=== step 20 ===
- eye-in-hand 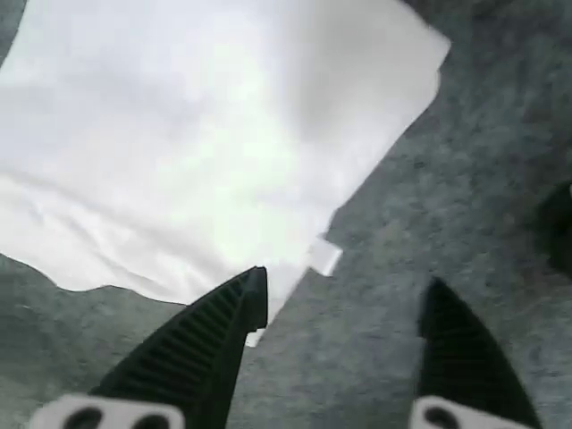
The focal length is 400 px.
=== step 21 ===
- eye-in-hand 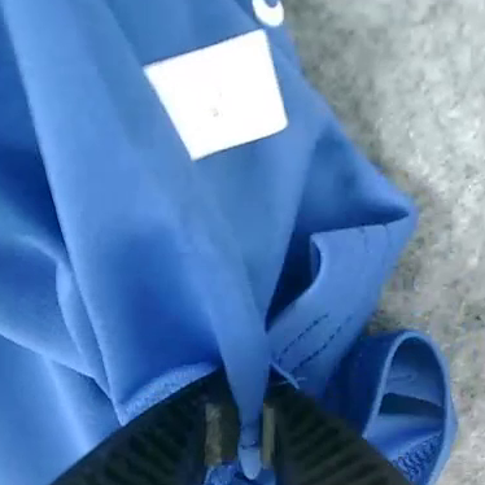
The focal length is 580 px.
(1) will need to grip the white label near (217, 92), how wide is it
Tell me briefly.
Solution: Probably around 0.9in.
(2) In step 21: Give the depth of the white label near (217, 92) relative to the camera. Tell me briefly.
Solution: Its depth is about 4.7in.
